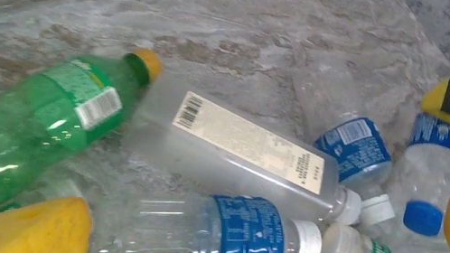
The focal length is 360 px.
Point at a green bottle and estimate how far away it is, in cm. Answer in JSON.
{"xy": [23, 129], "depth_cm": 20.8}
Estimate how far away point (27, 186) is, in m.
0.211
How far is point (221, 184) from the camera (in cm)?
28.1
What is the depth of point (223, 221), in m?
0.227
